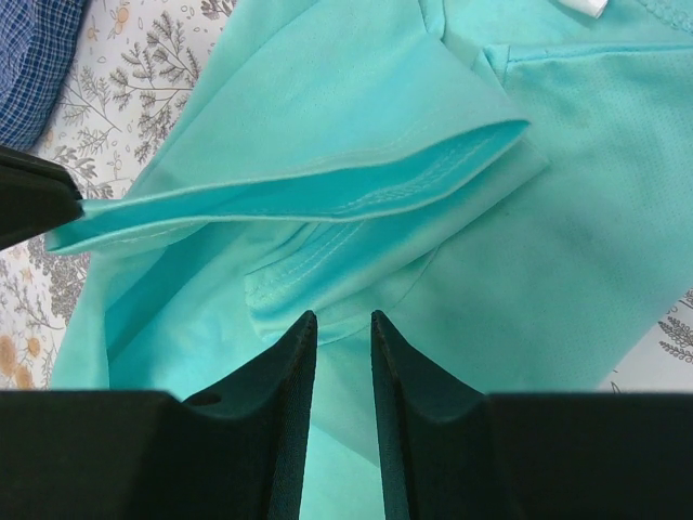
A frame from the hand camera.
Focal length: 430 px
Depth-wise, along the approach, the cloth at pixel (39, 29) lies in front of the fingers by 25.9 cm.
To reach the cloth at pixel (39, 29), the hand has to go left.
